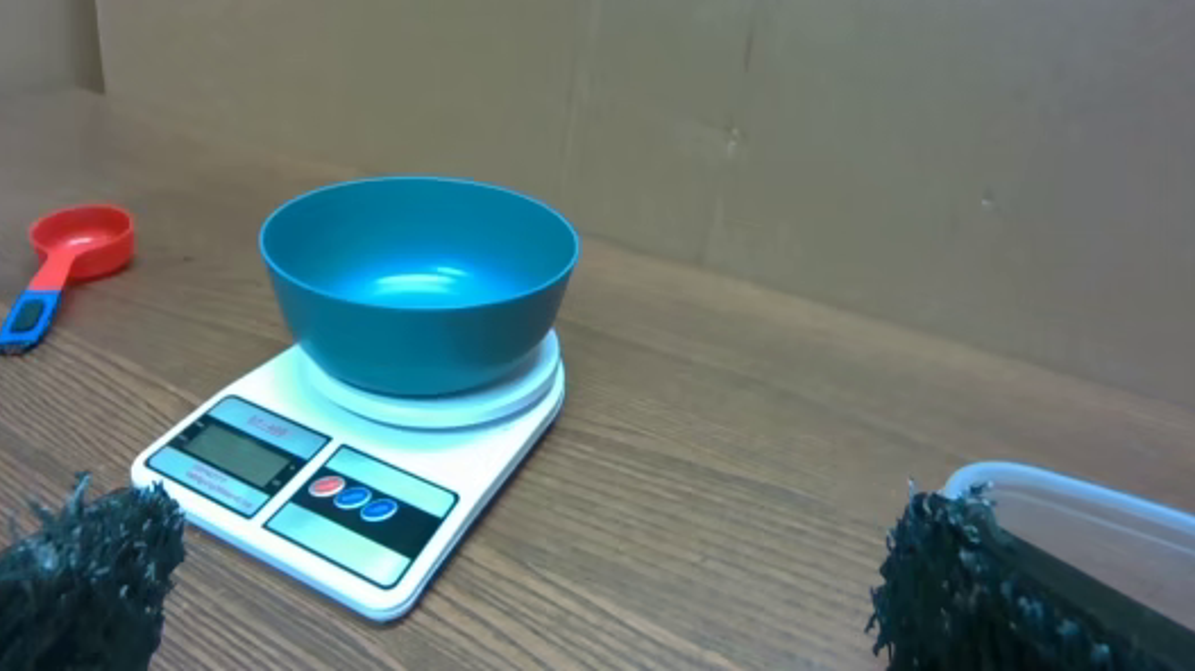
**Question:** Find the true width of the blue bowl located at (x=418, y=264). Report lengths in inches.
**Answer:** Edge to edge, the blue bowl located at (x=418, y=264) spans 5.4 inches.

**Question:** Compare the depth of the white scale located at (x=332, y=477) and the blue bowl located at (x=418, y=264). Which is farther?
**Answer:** Ranking the white scale located at (x=332, y=477) and the blue bowl located at (x=418, y=264) by depth, the farther comes out as the blue bowl.

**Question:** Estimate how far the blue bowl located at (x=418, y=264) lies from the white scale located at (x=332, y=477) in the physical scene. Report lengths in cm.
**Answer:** Between the white scale located at (x=332, y=477) and the blue bowl located at (x=418, y=264), the distance is 16.7 centimetres.

